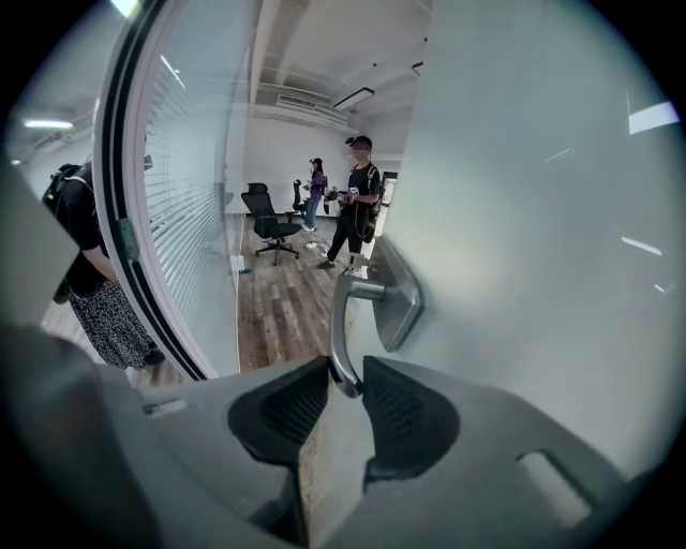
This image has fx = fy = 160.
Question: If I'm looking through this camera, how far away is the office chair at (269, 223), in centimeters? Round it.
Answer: I'd estimate 209 cm.

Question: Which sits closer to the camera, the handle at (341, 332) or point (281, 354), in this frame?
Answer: That would be the handle at (341, 332).

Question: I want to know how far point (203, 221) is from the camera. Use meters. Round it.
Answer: About 0.62 m.

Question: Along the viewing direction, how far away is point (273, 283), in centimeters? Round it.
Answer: It's about 182 cm away.

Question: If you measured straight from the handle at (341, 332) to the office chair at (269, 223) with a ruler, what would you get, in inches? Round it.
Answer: 93 in or so.

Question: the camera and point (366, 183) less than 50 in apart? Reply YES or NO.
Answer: NO

